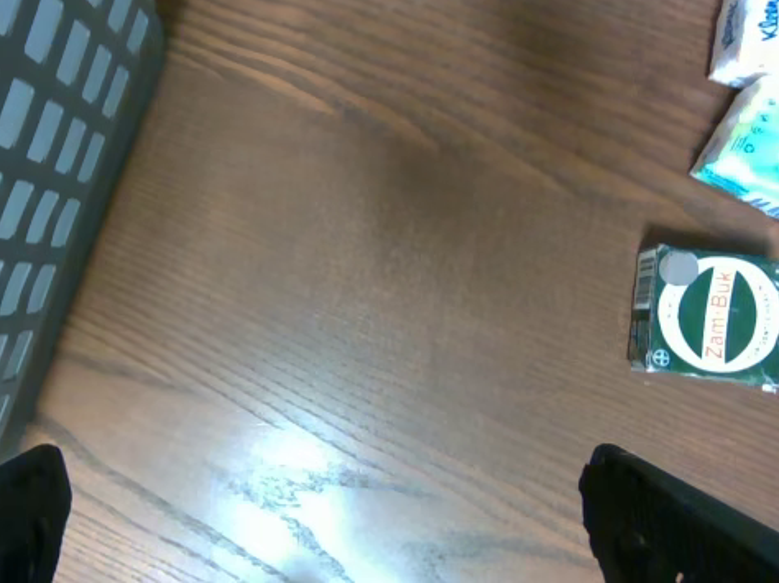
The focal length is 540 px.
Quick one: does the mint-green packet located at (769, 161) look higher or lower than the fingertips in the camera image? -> Higher
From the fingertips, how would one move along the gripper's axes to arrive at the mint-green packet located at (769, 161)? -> Right: 21.6 centimetres, then up: 1.6 centimetres, then forward: 18.3 centimetres
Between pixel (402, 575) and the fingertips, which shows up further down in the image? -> Pixel (402, 575)
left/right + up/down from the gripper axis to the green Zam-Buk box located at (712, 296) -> Right: 19.1 centimetres, then down: 4.4 centimetres
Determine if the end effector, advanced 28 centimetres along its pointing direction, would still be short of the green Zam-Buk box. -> No
